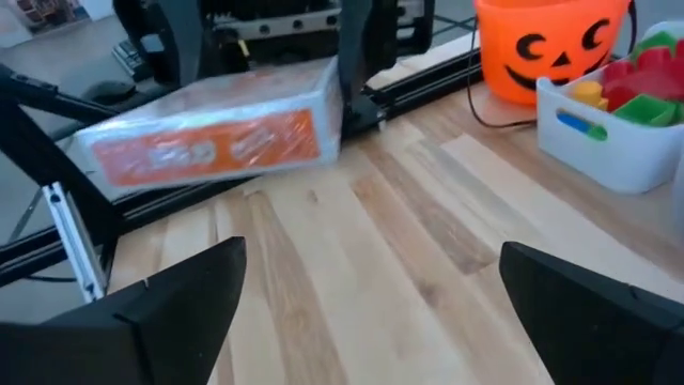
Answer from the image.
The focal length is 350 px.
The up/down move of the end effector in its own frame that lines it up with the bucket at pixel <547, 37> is 84 millimeters up.
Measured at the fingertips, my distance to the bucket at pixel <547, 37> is 410 millimeters.
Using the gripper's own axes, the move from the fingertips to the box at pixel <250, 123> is 33 millimeters to the left, 42 millimeters up and 9 millimeters back.
